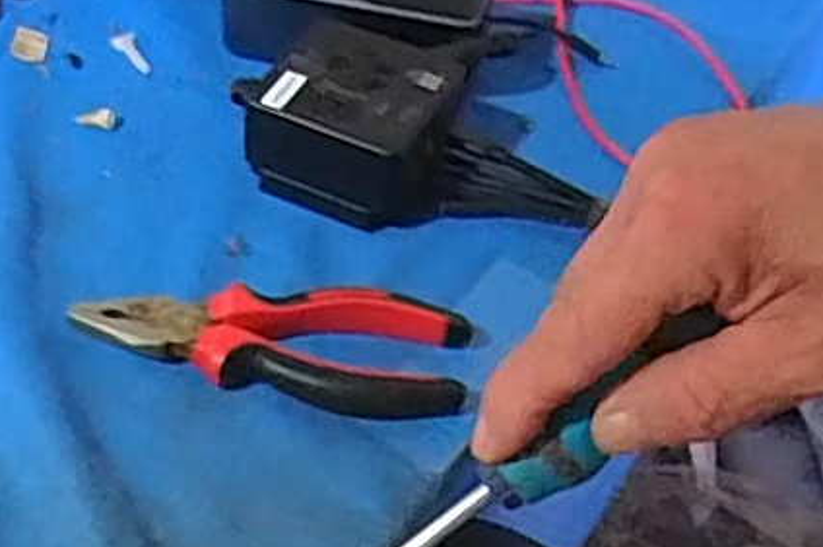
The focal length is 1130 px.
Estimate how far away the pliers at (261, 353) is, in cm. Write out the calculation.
Opposite edges: (71, 322), (474, 330)
Actual size across the line of sight ~ 16.3 cm
Size in pixels = sqrt((474 - 71)**2 + (330 - 322)**2) = 403 px
Depth = focal length * actual size / size in pixels = 1130 * 16.3 / 403 = 45.7 cm
